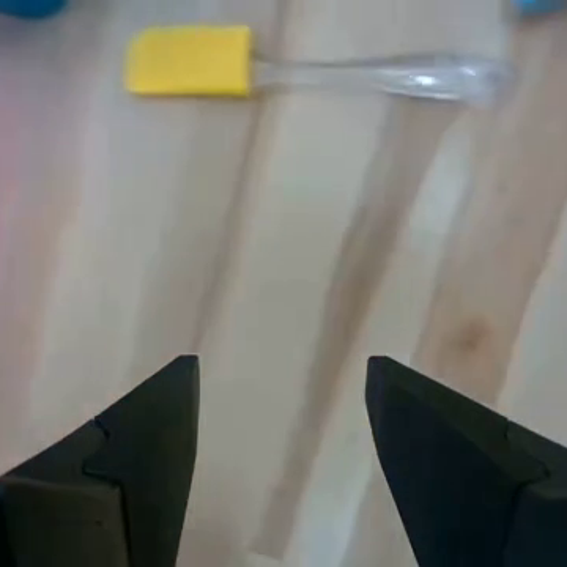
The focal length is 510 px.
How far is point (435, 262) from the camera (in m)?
0.23
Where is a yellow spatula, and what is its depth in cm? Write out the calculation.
Location: (189, 60)
Endpoints: (128, 59), (508, 66)
Apparent size = √((508 - 128)² + (66 - 59)²) = 380 px
Physical size ≈ 17.1 cm
Distance = focal length · physical size / apparent size = 510 · 17.1 / 380 = 22.9 cm
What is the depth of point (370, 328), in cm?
24.1
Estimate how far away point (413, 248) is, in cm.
23.4
